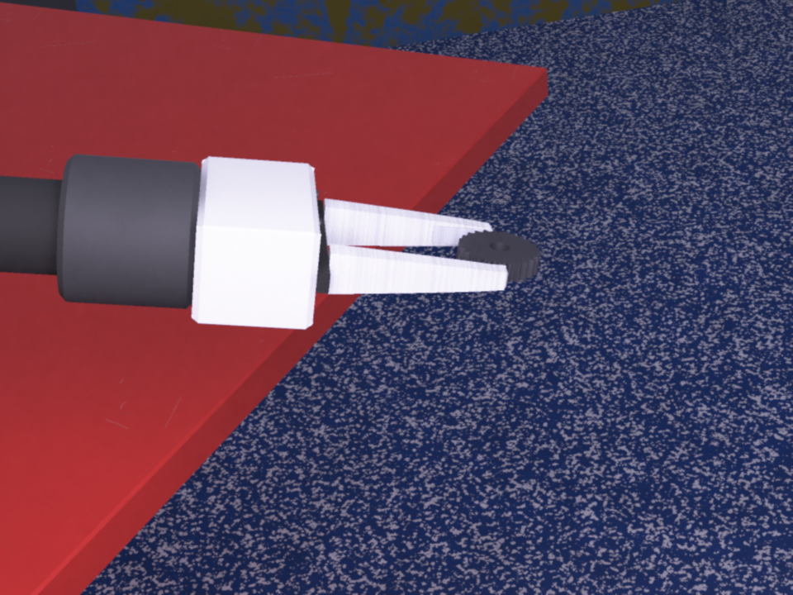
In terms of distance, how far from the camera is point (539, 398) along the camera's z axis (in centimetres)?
217.7

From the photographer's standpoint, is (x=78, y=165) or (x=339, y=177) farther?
(x=339, y=177)

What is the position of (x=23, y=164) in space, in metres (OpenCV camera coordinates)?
(-0.321, -0.115, 1.277)

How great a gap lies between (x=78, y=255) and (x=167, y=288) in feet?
0.140

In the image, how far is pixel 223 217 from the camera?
2.188 ft

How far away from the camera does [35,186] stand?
0.682m

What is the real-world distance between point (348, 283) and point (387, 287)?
0.062 feet

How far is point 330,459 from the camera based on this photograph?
2.096 m

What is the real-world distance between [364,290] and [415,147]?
1.857 ft

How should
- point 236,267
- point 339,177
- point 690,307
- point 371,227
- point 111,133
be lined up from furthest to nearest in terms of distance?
point 690,307
point 111,133
point 339,177
point 371,227
point 236,267

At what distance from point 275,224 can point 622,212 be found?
201.7 cm

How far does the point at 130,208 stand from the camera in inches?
26.30

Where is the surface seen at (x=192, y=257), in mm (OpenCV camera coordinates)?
(-93, -18, 674)

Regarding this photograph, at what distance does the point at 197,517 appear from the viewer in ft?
6.597

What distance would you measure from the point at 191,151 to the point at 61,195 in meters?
0.608

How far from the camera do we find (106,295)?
0.683 meters

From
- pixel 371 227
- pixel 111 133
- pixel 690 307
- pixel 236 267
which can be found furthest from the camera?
pixel 690 307

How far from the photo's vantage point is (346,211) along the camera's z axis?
730 mm

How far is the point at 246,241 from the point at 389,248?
475mm

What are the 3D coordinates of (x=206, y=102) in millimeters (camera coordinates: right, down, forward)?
(-174, -179, 1357)

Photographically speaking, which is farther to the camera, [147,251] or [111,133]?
[111,133]

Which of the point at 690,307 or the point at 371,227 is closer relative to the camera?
the point at 371,227

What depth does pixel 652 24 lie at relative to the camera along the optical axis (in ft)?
10.999
